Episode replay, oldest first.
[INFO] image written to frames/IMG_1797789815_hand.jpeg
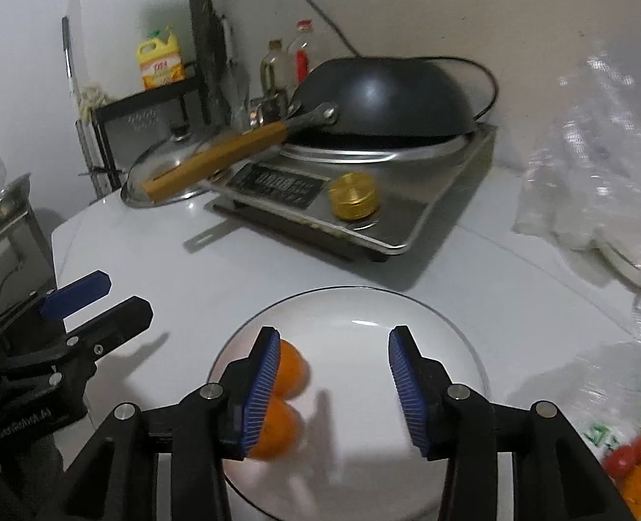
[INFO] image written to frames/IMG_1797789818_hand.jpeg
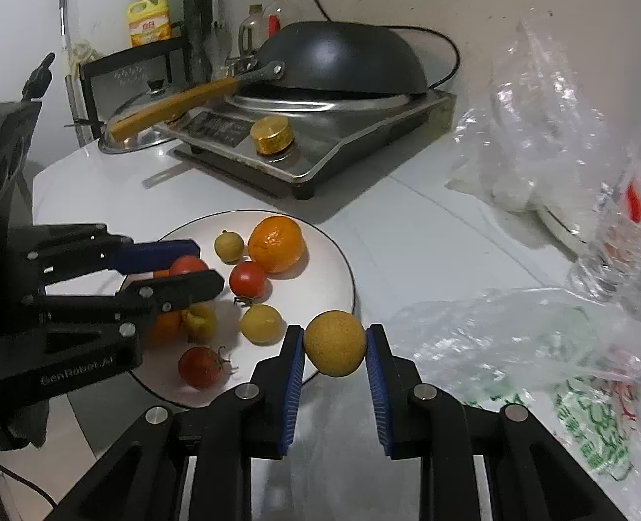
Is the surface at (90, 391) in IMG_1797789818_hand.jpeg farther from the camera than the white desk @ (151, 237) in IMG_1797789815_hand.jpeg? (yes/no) No
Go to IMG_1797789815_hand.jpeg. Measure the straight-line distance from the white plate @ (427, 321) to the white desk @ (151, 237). 385 mm
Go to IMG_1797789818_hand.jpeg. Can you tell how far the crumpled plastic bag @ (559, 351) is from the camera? 160 mm
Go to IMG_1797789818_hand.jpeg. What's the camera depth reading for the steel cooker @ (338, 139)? 273 mm
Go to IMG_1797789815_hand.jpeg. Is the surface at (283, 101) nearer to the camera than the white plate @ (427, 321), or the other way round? The white plate @ (427, 321)
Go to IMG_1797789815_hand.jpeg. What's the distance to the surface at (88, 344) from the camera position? 104 mm
